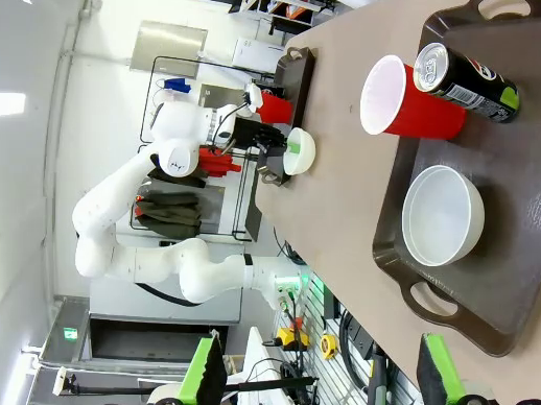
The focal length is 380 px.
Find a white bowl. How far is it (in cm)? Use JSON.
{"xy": [443, 208], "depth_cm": 44.5}
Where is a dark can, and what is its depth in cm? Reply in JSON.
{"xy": [446, 74], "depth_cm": 30.8}
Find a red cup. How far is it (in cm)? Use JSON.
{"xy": [395, 106], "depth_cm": 42.2}
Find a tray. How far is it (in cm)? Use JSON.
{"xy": [520, 163], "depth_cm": 35.7}
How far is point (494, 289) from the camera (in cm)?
38.1
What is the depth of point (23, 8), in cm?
197.4
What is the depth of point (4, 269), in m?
2.639
